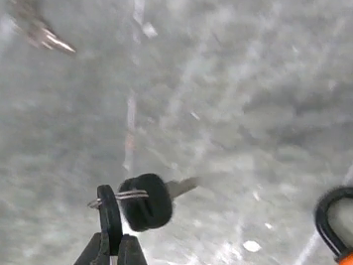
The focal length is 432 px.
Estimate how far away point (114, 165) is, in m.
0.285
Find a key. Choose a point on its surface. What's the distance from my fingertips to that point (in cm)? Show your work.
Where the fingertips would meet: pixel (115, 244), depth ≈ 14.9 cm
Key: pixel (146, 200), depth ≈ 15.1 cm
Forward = object depth - fingertip depth = 15.1 - 14.9 = 0.2 cm
Right of the fingertips ≈ 1.0 cm
Down from the fingertips ≈ -1.5 cm
Total distance = sqrt(forward^2 + right^2 + down^2) = sqrt(0.2^2 + 1.0^2 + (-1.5)^2) = 1.8 cm
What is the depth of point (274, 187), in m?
0.235
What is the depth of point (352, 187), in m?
0.215
